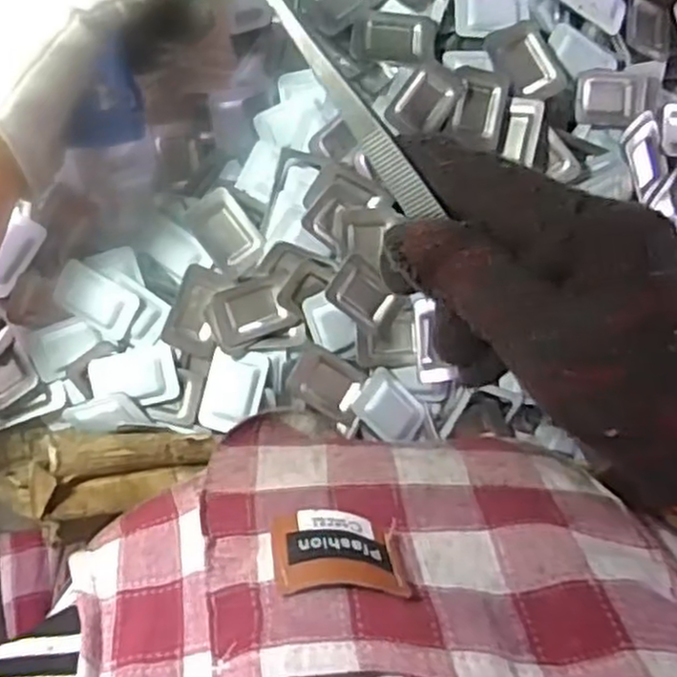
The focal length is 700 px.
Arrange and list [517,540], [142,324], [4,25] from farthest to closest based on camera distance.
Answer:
[142,324] > [517,540] > [4,25]

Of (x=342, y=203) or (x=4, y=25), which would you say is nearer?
(x=4, y=25)

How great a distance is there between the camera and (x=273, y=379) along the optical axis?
344 mm

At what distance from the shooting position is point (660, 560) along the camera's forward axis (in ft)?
0.920

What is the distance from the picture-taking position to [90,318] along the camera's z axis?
318 millimetres

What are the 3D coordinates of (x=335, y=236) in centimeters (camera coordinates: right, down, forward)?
(-0.3, -5.0, 33.8)

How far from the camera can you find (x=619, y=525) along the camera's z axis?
29.1cm

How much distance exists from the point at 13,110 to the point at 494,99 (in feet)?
0.762

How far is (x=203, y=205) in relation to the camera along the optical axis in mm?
323

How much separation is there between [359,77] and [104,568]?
248 millimetres

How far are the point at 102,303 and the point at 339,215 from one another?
11.9 centimetres

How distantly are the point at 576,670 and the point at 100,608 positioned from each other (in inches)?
5.89

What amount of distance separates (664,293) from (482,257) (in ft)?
0.188

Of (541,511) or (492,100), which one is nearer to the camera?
(541,511)

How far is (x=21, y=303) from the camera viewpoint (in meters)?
0.315

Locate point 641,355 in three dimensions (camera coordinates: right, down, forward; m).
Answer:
(0.097, 0.003, 0.259)

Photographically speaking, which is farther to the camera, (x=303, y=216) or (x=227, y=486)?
(x=303, y=216)

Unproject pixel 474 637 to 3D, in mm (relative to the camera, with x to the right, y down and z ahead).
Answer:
(37, 87, 237)

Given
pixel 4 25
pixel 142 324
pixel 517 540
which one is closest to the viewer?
pixel 4 25

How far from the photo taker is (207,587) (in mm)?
248

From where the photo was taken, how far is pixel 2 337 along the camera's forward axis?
322 millimetres

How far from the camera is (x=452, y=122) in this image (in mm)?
348

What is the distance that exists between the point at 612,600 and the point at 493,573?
0.035 m
